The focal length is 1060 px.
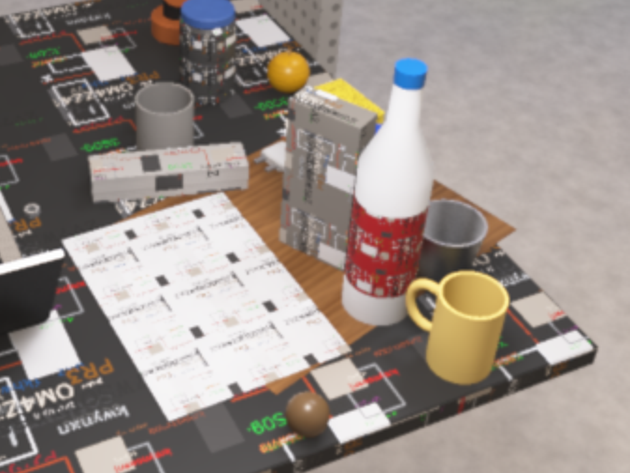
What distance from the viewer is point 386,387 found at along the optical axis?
3.572ft

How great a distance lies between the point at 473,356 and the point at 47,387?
0.426 m

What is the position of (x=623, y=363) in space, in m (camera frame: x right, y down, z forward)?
(0.680, 0.280, 2.425)

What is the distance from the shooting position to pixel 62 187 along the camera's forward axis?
129.4 centimetres

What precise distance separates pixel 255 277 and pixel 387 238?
19.1 centimetres

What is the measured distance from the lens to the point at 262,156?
1358mm

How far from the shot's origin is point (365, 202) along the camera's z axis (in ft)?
3.486

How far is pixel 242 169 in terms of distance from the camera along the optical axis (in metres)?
1.296

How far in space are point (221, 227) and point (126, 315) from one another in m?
0.181

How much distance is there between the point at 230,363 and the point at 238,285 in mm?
118

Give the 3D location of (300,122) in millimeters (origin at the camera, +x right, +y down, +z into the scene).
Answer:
(-16, -122, 1128)

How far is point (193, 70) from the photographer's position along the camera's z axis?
1.417 meters

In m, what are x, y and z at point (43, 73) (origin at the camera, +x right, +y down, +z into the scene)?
(-0.388, -0.233, 1.489)

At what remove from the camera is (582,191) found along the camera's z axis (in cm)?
290.0

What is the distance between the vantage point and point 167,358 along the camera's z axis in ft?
3.589

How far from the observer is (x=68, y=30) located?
1.585m
